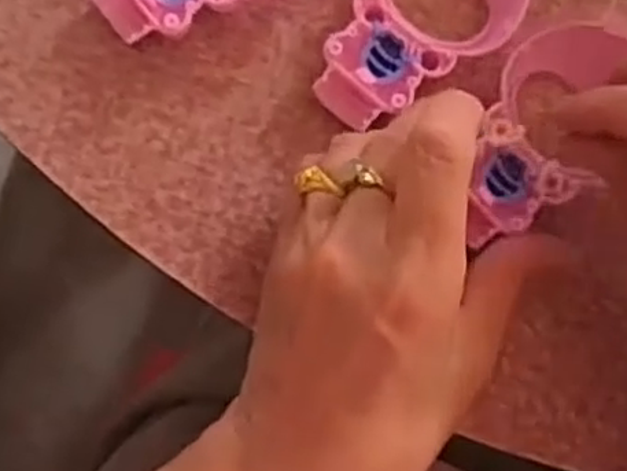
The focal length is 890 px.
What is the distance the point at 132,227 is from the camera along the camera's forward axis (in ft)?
1.049

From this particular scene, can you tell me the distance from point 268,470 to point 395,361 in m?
0.052

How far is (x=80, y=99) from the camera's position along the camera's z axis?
0.324 m

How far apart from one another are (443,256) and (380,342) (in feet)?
0.099

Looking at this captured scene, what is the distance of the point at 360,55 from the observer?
1.049 feet

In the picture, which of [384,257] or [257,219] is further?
[257,219]

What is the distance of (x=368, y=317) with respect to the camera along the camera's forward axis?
0.250 metres

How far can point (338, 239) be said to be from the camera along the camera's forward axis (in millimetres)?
258

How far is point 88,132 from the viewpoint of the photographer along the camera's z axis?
1.058 feet

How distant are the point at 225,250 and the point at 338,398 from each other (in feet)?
0.278

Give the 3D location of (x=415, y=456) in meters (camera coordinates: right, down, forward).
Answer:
(0.031, 0.065, 0.267)

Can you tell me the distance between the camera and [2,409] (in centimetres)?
101.9

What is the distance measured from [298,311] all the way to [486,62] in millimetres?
132

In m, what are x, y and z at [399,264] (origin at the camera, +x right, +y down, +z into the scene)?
(0.024, 0.008, 0.245)

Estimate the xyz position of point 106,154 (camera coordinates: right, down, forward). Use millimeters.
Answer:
(-73, -29, 322)

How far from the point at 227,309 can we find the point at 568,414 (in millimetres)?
129

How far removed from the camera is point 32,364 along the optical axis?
1017 mm

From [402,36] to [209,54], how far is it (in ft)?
0.236

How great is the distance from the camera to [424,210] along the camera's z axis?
242mm

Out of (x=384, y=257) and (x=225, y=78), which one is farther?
(x=225, y=78)
